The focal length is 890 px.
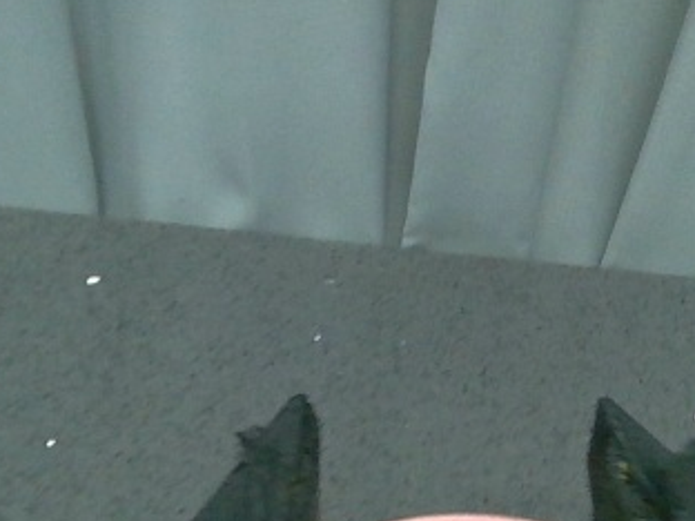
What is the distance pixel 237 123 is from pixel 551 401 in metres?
0.246

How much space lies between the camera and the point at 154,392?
0.454 metres

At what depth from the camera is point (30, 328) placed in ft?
1.612

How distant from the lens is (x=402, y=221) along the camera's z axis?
56.7cm

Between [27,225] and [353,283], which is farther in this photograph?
[27,225]

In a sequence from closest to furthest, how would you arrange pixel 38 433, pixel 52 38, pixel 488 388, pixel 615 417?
pixel 615 417, pixel 38 433, pixel 488 388, pixel 52 38

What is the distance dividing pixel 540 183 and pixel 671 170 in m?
0.076

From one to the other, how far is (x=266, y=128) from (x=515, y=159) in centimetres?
15.0

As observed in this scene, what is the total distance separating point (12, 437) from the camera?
425mm

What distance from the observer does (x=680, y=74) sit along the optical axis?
0.475 meters

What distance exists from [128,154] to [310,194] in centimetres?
12.0

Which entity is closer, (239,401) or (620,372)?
(239,401)

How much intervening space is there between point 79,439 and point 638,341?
0.307 m

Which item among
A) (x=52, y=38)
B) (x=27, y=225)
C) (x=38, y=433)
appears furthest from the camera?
(x=27, y=225)

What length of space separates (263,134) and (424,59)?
10.6cm

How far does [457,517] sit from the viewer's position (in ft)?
1.168

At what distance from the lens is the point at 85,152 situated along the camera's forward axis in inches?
22.26

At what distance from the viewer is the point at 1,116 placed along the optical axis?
553 millimetres

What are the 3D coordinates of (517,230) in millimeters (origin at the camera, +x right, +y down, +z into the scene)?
(107, -19, 559)

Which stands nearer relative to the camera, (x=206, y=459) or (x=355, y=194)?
(x=206, y=459)

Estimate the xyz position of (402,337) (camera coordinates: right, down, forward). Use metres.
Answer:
(0.031, 0.043, 0.499)

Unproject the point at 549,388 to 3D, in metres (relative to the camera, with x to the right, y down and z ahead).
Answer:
(0.107, 0.068, 0.470)

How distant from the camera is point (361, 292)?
0.530 m
